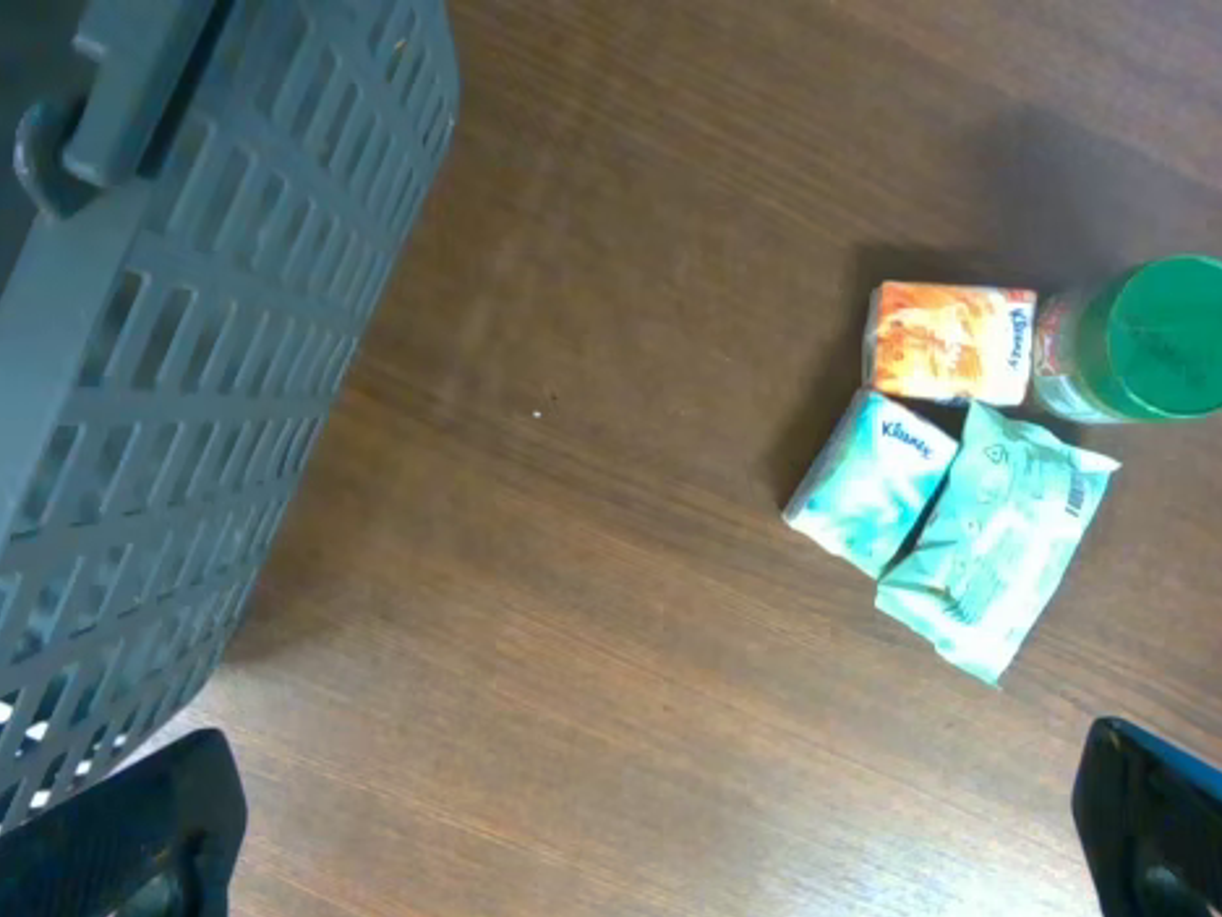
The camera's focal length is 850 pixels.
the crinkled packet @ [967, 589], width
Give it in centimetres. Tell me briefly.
Maybe 6.5 cm.
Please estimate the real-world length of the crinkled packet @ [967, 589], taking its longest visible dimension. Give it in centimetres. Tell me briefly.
Around 11.4 cm, longest side.
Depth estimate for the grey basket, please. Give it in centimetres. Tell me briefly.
I'd say 20.7 cm.
